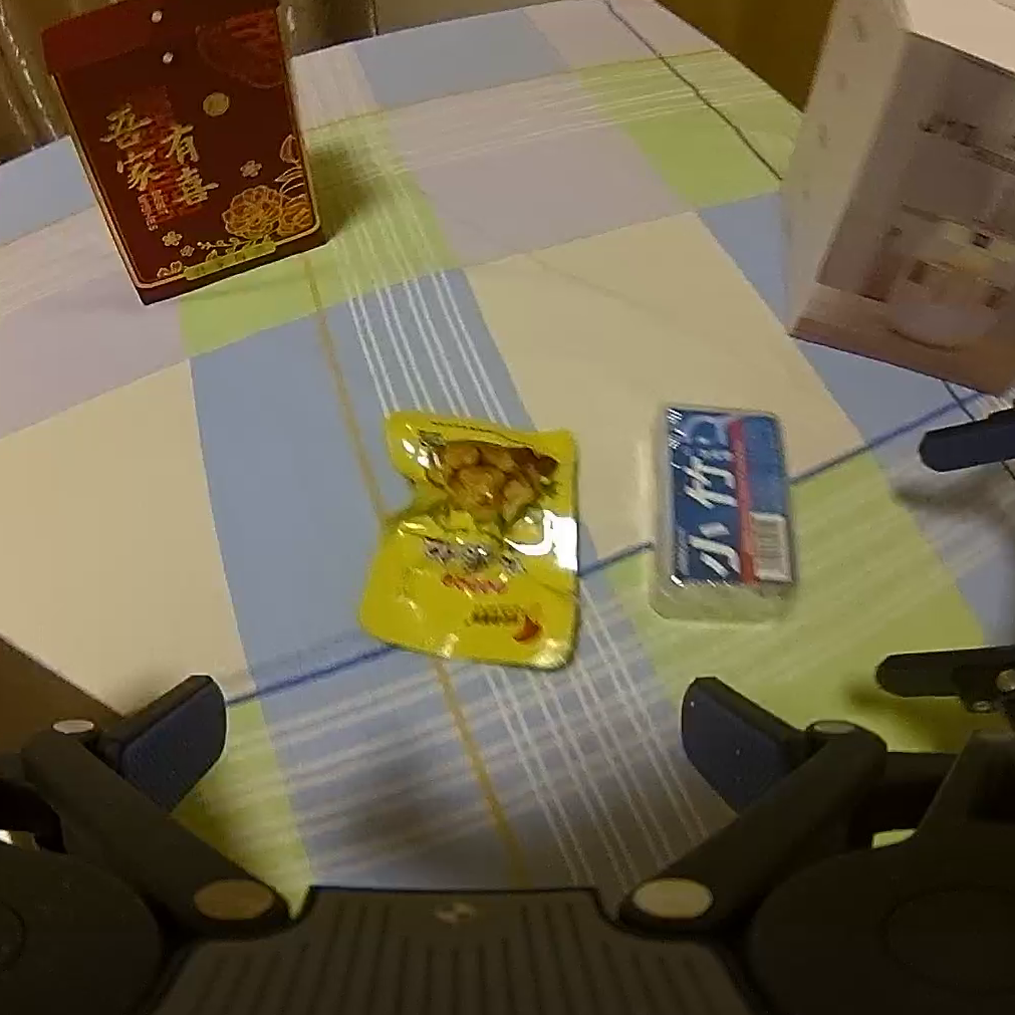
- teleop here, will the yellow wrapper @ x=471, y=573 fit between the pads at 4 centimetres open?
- No
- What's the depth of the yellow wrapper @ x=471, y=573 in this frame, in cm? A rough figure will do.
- From where the picture was taken, the yellow wrapper @ x=471, y=573 is about 29 centimetres away.
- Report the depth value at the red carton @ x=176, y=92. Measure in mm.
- The distance from the camera to the red carton @ x=176, y=92 is 280 millimetres.
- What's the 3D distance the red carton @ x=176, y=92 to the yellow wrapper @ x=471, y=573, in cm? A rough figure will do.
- Taking depth into account, the red carton @ x=176, y=92 and the yellow wrapper @ x=471, y=573 are 25 centimetres apart.
